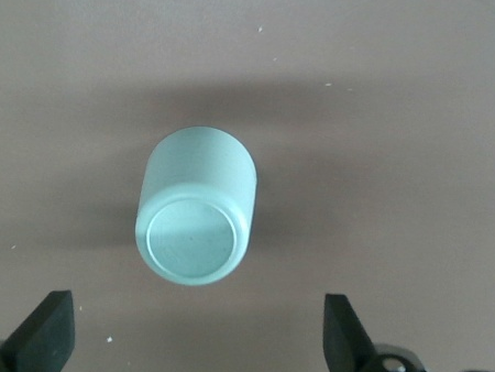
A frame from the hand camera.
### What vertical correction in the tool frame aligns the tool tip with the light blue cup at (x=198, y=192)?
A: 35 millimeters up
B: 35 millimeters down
A

